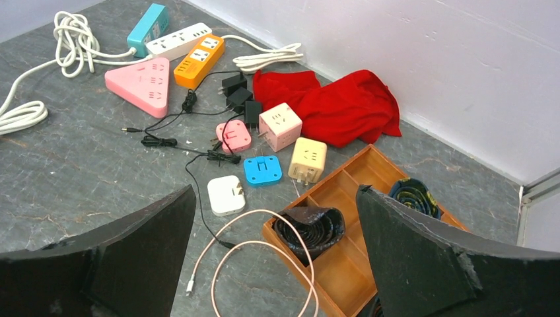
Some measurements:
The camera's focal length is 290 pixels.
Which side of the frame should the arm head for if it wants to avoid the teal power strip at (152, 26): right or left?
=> Right.
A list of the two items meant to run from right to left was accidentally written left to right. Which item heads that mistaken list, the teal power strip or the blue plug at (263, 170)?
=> The teal power strip.
